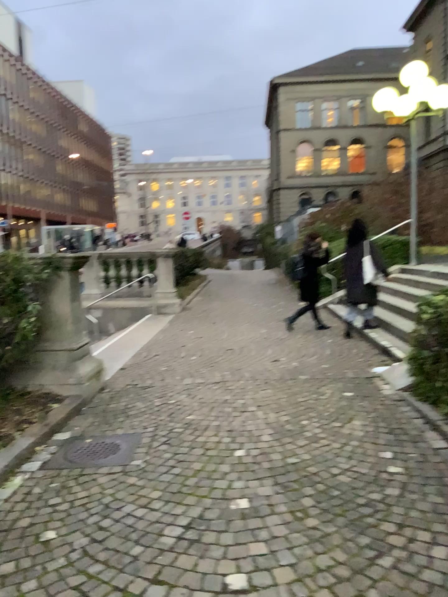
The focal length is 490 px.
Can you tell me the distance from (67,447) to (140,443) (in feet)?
1.75

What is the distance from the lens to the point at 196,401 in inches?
178

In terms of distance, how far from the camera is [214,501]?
109 inches

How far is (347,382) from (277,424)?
4.45 ft

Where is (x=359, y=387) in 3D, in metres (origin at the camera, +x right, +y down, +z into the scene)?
(1.34, 0.94, 4.80)

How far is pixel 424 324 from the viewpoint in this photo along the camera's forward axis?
4496mm

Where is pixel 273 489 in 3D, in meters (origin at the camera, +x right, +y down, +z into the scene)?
(0.29, 1.17, 2.87)

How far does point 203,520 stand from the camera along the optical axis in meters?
2.59

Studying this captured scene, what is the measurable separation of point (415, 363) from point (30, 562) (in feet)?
11.2

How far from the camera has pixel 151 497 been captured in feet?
9.42

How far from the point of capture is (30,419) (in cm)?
420

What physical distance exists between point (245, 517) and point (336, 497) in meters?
0.55

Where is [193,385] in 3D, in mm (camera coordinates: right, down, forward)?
(-300, 949, 4984)

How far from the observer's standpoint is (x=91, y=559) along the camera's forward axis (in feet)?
7.47

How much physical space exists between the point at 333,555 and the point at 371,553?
0.17m

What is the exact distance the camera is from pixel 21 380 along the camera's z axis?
15.6 feet

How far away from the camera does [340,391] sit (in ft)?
15.4
